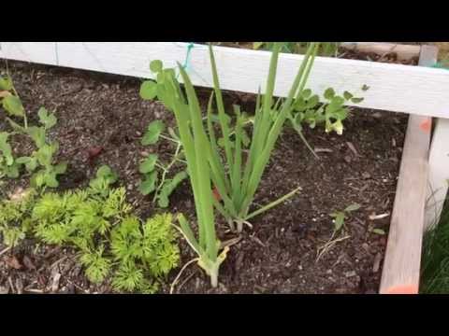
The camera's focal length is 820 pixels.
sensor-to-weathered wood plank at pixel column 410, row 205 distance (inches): 38.6
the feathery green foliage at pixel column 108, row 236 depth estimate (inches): 37.7
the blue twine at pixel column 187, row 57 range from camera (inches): 42.3
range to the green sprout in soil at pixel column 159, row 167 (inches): 40.1
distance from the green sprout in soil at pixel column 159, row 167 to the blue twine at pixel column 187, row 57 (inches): 6.2
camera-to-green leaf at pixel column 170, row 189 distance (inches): 38.3
